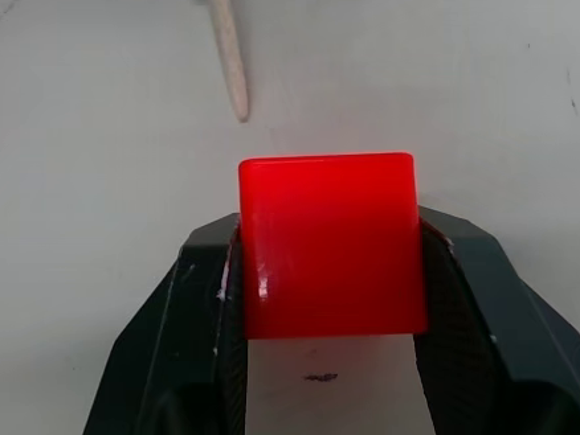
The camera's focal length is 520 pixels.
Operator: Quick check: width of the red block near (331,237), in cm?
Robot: 2.8cm
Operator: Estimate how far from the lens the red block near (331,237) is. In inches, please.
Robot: 3.2in
